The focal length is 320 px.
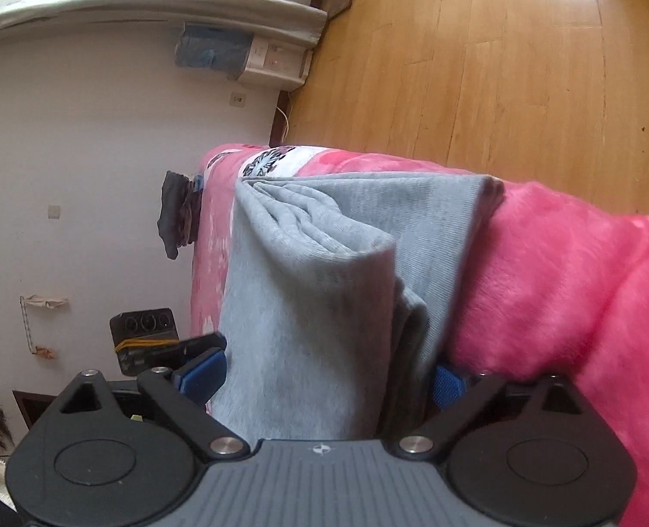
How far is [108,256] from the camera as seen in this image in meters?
1.654

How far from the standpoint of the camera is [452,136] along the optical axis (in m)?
0.718

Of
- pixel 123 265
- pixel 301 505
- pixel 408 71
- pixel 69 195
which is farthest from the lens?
pixel 123 265

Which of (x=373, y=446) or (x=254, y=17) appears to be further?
(x=254, y=17)

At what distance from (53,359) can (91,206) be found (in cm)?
120.6

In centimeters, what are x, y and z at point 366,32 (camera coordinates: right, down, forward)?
(16.8, -92.4, 105.3)

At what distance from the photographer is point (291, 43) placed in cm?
142.6

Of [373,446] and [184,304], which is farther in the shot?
[184,304]

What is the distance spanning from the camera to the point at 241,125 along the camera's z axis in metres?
1.741

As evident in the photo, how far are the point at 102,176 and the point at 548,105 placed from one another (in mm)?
1982

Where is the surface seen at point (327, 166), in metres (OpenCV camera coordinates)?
(0.002, -0.086, 0.280)

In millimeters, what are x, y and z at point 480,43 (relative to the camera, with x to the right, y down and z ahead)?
(391, -553, 605)

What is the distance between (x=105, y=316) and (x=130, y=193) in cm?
83.8

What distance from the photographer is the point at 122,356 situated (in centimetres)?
31.0

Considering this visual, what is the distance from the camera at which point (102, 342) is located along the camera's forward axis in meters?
1.816

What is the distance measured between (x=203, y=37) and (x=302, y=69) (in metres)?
0.562

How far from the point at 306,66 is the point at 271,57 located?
19.9 cm

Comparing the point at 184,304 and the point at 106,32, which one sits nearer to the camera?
the point at 106,32

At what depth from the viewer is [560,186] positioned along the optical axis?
47.1cm

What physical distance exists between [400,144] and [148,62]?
1.489 m

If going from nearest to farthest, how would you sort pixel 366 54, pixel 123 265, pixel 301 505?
pixel 301 505, pixel 366 54, pixel 123 265

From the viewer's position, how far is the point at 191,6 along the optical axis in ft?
3.536

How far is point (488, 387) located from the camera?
0.079 meters
